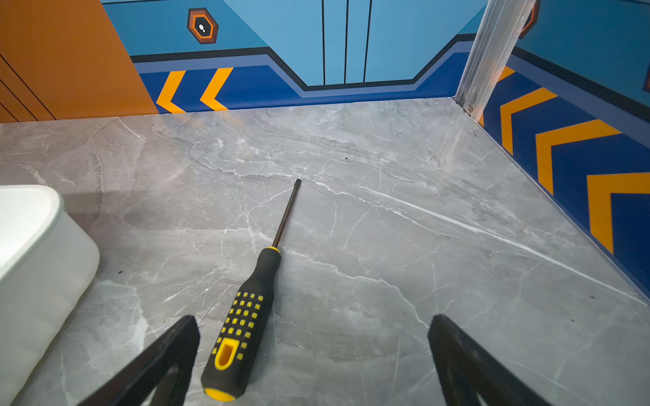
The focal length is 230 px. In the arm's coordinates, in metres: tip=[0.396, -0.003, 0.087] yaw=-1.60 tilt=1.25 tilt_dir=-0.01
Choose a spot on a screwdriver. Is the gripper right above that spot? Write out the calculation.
Screwdriver: at (229, 367)
Going straight down, the gripper lands at: (321, 369)
Gap right in the picture ≈ -0.051 m
Gap up in the picture ≈ -0.003 m
Picture right, in the arm's axes = (cos(yaw), sin(yaw)) = (cos(-1.60), sin(-1.60)) = (-0.029, -1.000)
Picture up, in the arm's axes = (-sin(yaw), cos(yaw)) = (1.000, -0.029)
Move = gap right × picture right + gap up × picture up = -0.051 × (-0.029, -1.000) + (-0.003) × (1.000, -0.029) = (-0.002, 0.051) m
Goal = tip + move = (0.396, -0.003) + (-0.002, 0.051) = (0.394, 0.048) m
Length of the move = √((-0.002)² + 0.051²) = 0.051 m
Lined up (within 0.02 m)? 0.051 ≥ 0.02, so no
